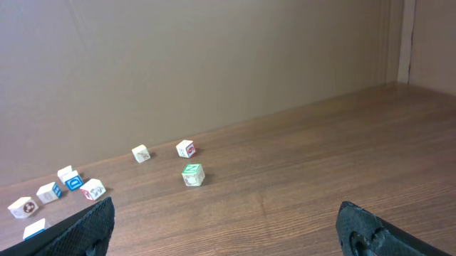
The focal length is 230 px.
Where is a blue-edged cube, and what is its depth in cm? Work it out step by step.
Position in the image: (72, 178)
Endpoints: (69, 173), (77, 188)
Size in the image = √((77 − 69)² + (188 − 173)²) = 17 px
Actual size ≈ 3.9 cm
Depth = focal length × actual size ÷ size in the image = 230 × 3.9 ÷ 17 = 52.8 cm
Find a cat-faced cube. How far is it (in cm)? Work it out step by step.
Position in the image: (92, 188)
Endpoints: (87, 182), (98, 196)
Size in the image = √((98 − 87)² + (196 − 182)²) = 18 px
Actual size ≈ 3.6 cm
Depth = focal length × actual size ÷ size in the image = 230 × 3.6 ÷ 18 = 46.0 cm
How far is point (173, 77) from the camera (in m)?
0.573
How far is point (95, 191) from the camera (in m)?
0.463
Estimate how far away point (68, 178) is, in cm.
52.0
